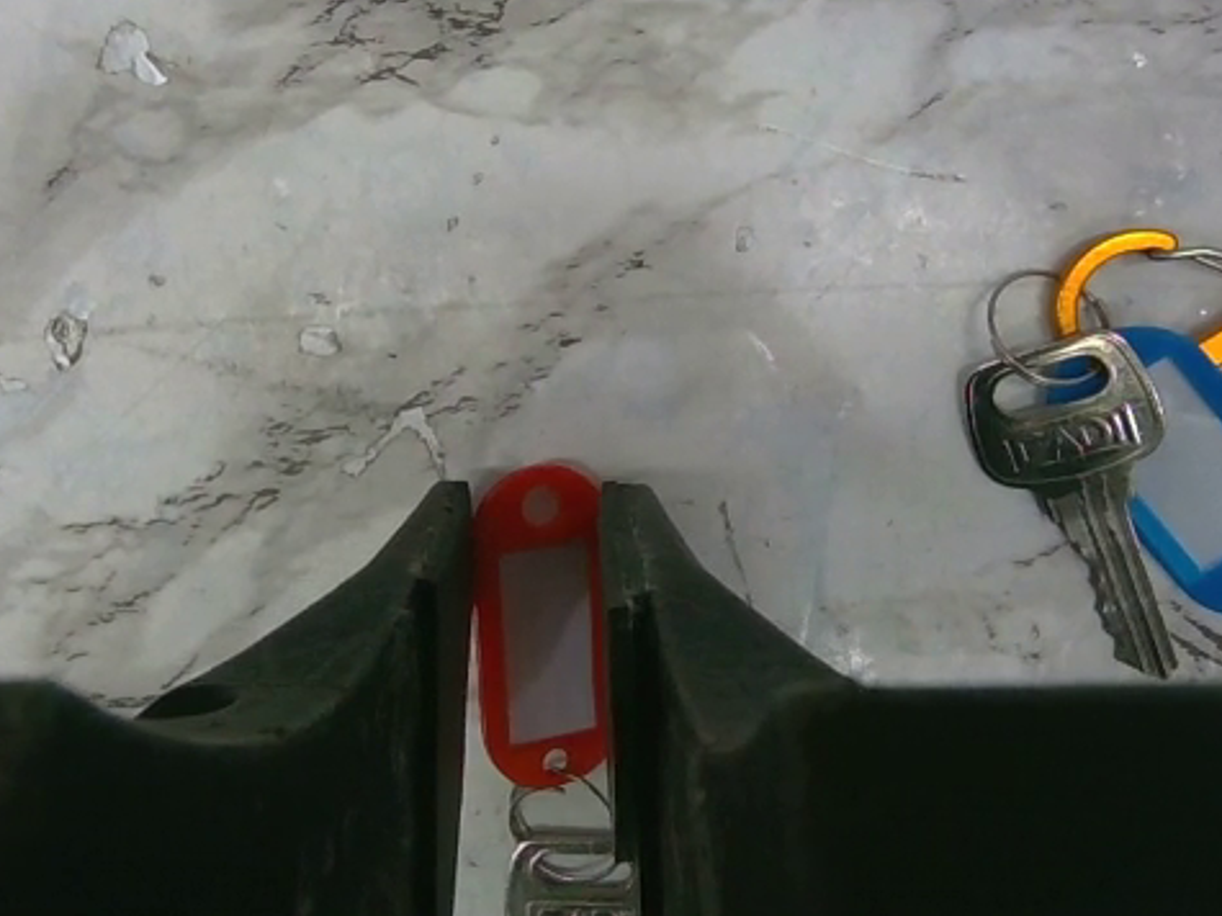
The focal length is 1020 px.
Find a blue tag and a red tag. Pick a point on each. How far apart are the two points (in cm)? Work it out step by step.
Blue tag: pixel (1218, 456), depth ~ 13.8 cm
Red tag: pixel (538, 577), depth ~ 15.0 cm
Offset in the image plane ~ 9.6 cm
Depth offset = 15.0 - 13.8 = 1.2 cm
Straight-line distance = sqrt(offset in the image plane**2 + depth offset**2) = sqrt(9.6**2 + 1.2**2) = 9.7 cm
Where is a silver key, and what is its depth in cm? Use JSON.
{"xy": [1071, 451], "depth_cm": 14.2}
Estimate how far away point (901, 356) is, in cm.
14.8
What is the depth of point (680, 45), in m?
0.15
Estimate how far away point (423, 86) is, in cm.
15.1
